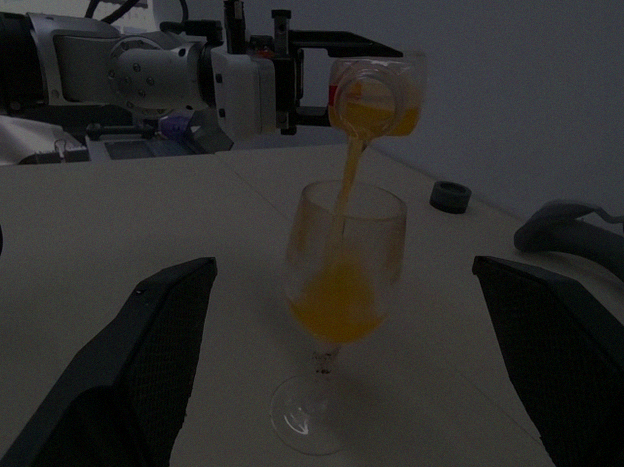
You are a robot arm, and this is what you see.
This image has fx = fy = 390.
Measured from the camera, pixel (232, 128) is 24.0 centimetres away.
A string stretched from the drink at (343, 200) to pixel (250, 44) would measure 12.1 centimetres.
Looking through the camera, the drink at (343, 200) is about 22.9 centimetres away.
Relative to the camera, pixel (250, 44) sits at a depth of 24.8 centimetres.
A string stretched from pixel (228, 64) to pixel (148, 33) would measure 9.8 centimetres.
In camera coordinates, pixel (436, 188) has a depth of 65.6 centimetres.
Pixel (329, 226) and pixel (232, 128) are 9.4 centimetres apart.
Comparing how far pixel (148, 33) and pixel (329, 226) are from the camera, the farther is pixel (148, 33).
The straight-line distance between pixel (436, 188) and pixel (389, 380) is 42.4 centimetres.
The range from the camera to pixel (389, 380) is 31.3 centimetres.
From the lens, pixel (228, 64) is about 22.4 centimetres away.
